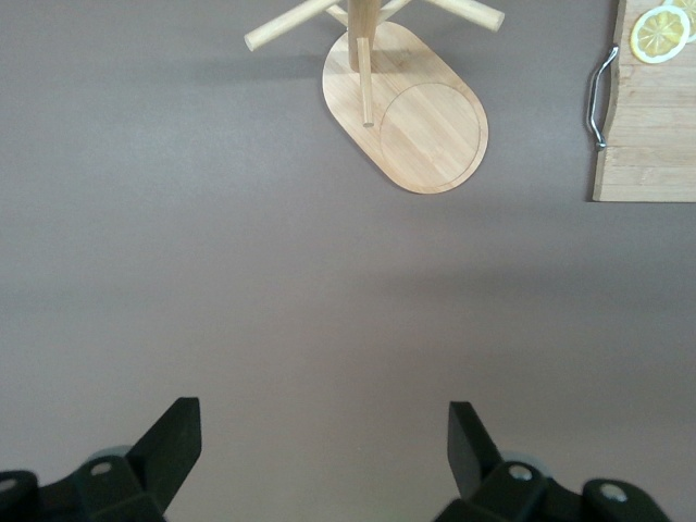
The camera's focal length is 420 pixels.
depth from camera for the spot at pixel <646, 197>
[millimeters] 511 mm.
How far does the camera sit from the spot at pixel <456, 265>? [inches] 21.4 in.
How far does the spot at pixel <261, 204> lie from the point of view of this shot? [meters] 0.526 m.
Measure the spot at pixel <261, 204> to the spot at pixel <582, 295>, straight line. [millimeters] 434 mm.
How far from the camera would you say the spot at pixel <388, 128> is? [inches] 19.6 in.
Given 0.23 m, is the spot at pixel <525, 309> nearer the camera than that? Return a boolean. False
